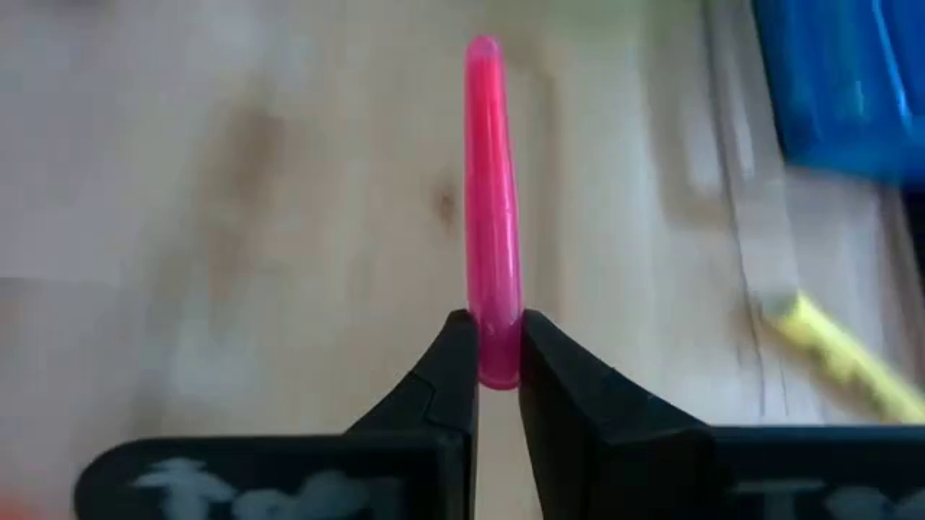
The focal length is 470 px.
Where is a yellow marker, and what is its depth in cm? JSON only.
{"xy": [795, 317], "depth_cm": 19.9}
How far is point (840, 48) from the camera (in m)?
0.216
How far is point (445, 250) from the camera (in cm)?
16.9
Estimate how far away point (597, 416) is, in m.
0.062
